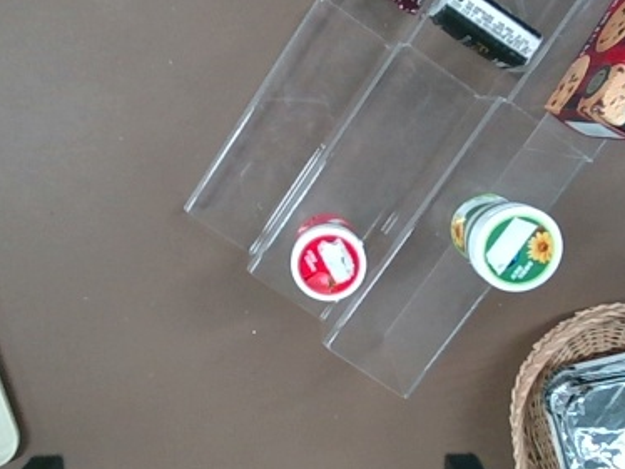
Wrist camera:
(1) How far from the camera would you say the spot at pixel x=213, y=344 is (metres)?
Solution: About 0.626m from the camera.
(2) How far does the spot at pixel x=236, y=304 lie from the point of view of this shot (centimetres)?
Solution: Roughly 62.0cm from the viewpoint.
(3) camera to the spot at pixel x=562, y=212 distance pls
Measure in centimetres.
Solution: It's roughly 60.1cm from the lens.
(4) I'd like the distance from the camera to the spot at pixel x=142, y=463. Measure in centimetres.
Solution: Looks like 64.7cm.
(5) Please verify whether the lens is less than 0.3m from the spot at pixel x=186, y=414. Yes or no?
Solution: No.
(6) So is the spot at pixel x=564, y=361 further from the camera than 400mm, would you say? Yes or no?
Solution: Yes.
